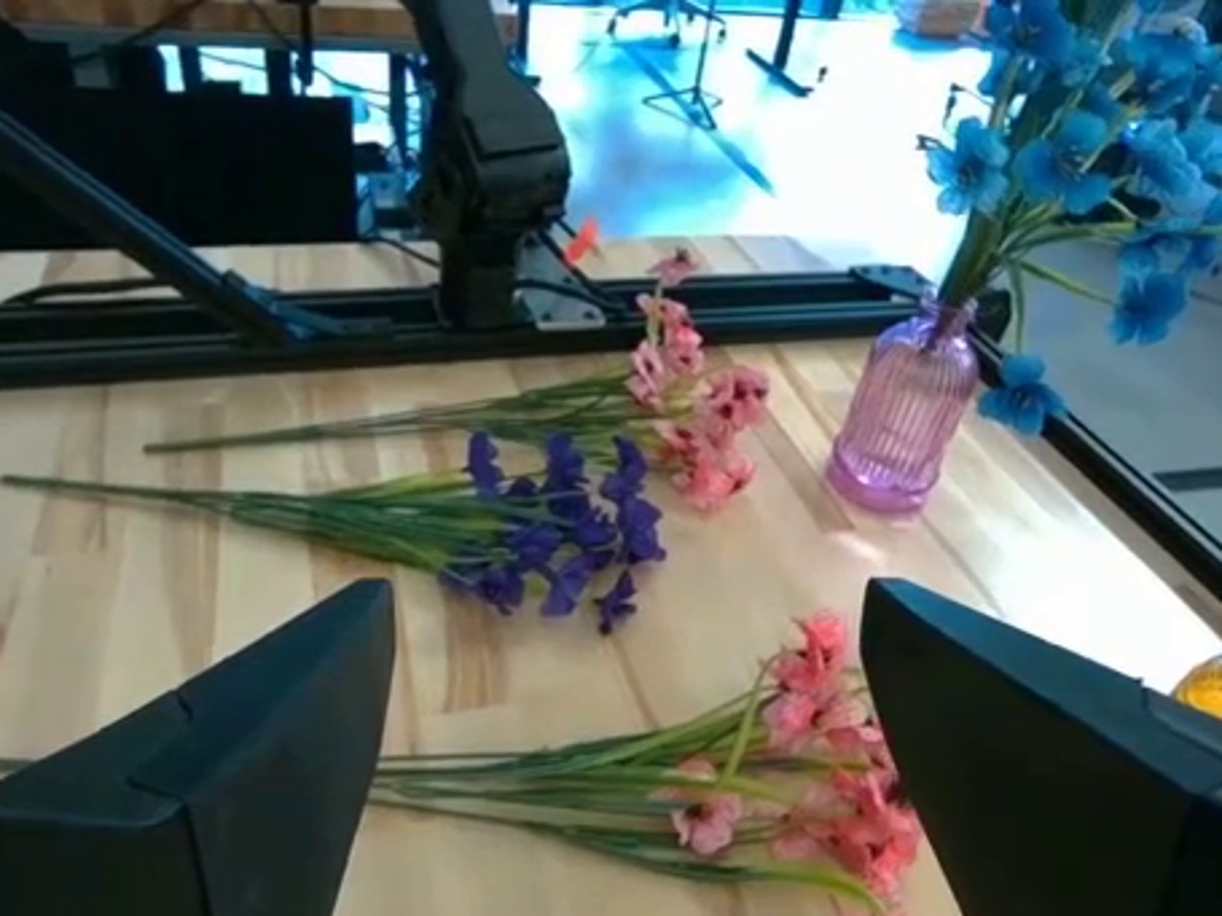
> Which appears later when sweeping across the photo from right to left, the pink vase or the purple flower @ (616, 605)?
the purple flower
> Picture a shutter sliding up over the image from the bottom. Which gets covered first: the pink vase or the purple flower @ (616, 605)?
the purple flower
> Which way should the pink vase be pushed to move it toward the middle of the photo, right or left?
left
